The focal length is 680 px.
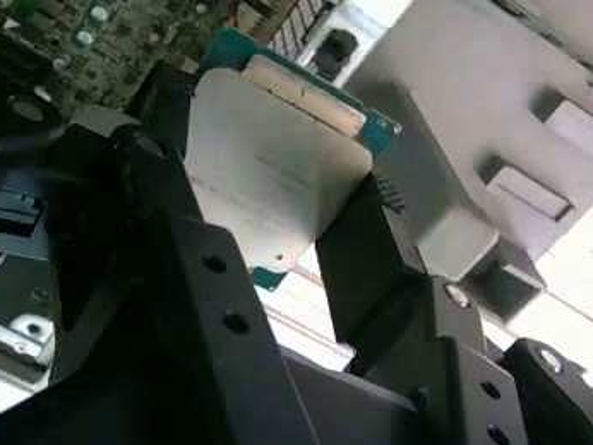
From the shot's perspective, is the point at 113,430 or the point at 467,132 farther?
the point at 467,132

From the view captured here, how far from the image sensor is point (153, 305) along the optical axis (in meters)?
0.09

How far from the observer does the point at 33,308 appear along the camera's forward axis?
0.25 m

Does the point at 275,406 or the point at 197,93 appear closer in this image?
the point at 275,406

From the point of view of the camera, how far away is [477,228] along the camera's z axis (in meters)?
0.27

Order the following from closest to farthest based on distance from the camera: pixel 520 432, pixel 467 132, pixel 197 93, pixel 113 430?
pixel 113 430 < pixel 520 432 < pixel 197 93 < pixel 467 132

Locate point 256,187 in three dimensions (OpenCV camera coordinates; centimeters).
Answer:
(-0.9, -0.8, 15.2)

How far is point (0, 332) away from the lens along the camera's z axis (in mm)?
247

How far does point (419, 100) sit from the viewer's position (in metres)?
0.39

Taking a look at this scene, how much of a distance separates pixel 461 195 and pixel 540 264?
0.21m

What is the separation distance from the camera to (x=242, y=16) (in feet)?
1.06

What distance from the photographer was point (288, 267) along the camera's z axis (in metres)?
0.17

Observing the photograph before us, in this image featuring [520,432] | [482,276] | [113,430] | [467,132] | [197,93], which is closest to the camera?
[113,430]

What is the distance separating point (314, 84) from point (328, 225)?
1.34 inches

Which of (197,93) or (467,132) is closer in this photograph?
(197,93)

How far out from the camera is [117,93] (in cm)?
35.6

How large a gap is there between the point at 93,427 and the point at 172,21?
0.30 m

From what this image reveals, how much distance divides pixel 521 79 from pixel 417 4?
0.08m

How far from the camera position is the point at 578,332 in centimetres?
50.0

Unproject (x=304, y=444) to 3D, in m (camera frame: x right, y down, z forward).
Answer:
(0.001, 0.022, 0.070)

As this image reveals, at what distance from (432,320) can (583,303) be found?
1.344ft

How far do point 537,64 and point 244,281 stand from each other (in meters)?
0.34

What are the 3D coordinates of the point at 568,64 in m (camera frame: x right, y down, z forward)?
(0.148, -0.087, 0.383)
